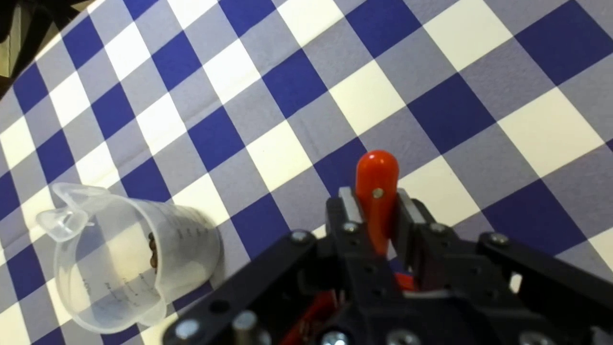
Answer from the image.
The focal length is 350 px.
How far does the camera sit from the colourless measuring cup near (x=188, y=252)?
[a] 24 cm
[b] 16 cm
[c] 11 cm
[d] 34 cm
a
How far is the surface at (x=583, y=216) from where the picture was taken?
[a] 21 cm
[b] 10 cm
a
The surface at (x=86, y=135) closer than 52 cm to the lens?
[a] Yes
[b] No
a
